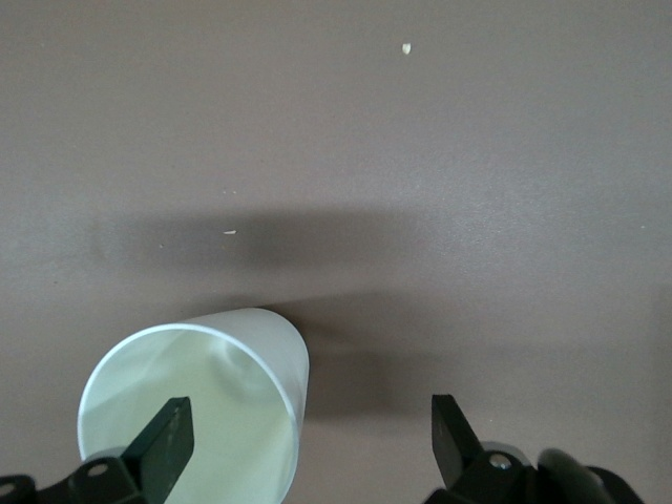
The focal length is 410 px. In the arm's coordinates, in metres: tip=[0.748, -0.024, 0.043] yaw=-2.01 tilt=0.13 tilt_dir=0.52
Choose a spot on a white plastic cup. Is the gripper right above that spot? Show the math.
White plastic cup: at (238, 361)
Where the gripper would land: (311, 401)
Gap right in the picture: about -0.047 m
Gap up in the picture: about 0.001 m
Picture right, in the arm's axes = (cos(yaw), sin(yaw)) = (cos(-2.01), sin(-2.01)) = (-0.425, -0.905)
Picture up, in the arm's axes = (-sin(yaw), cos(yaw)) = (0.905, -0.425)
Move = gap right * picture right + gap up * picture up = -0.047 * (-0.425, -0.905) + 0.001 * (0.905, -0.425) = (0.021, 0.042) m
New position = tip + move = (0.748, -0.024) + (0.021, 0.042) = (0.769, 0.018) m
Distance to move = sqrt(0.021^2 + 0.042^2) = 0.047 m
Lined up (within 0.02 m)? 0.047 >= 0.02, so no
